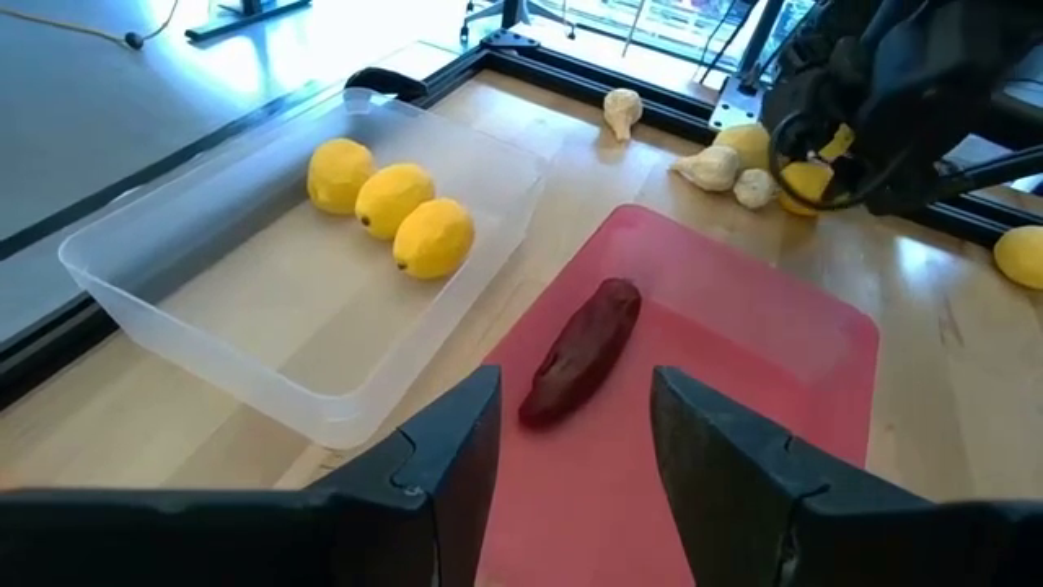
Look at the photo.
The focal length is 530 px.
(1) What distance is the chili from the camera at in centimetres?
Solution: 32.5 cm
(2) 2 cm: is the chili wider than that?
Solution: yes
